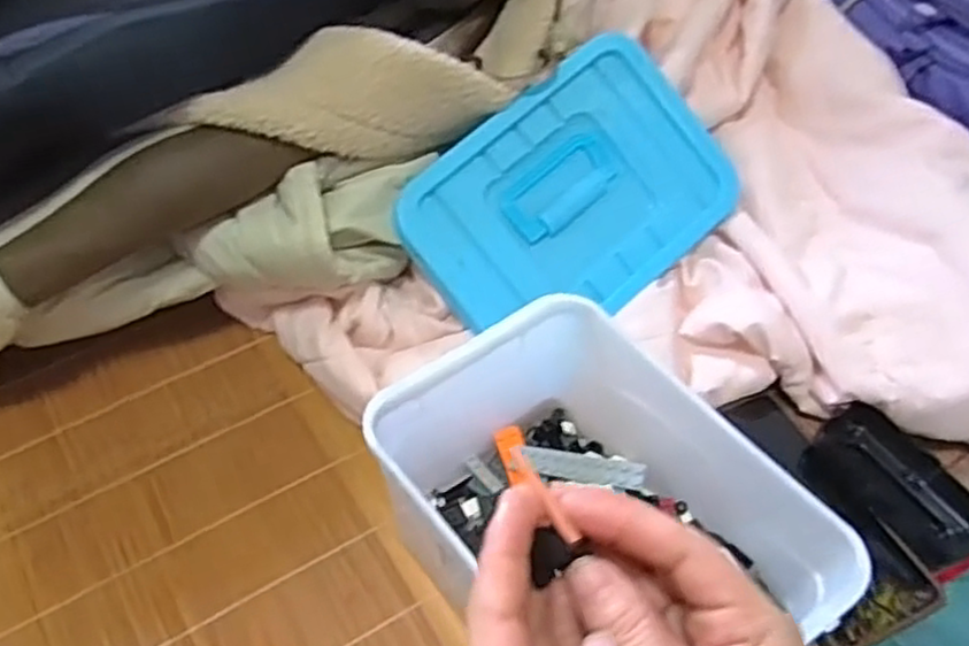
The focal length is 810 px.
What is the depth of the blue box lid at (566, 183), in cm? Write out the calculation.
Edge pixels: (444, 301), (689, 106)
Actual size: about 21.2 cm
Size in the image = sqrt((689 - 444)^2 + (301 - 106)^2) = 313 px
Depth = focal length * actual size / size in the image = 810 * 21.2 / 313 = 54.9 cm
